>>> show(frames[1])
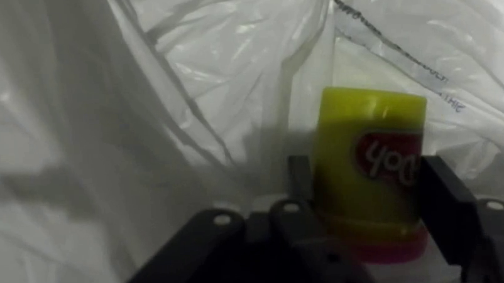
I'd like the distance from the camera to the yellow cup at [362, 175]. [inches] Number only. 6.1
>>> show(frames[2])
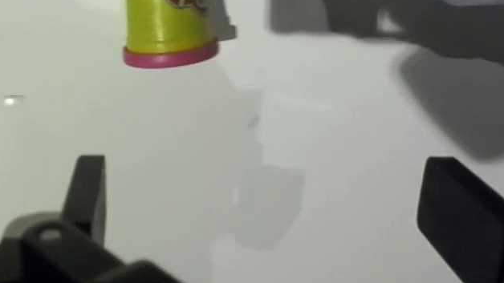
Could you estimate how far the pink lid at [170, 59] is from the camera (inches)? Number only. 11.1
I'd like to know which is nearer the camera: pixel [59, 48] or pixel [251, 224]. pixel [59, 48]
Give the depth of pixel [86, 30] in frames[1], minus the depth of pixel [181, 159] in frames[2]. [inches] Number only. -7.7
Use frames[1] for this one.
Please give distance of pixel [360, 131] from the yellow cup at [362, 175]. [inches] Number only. 0.6
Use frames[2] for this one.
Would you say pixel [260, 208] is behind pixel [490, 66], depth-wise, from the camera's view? yes
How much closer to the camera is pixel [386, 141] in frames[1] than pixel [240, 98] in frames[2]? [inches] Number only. 7.6
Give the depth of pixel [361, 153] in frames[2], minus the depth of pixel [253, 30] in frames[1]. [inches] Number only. 7.2
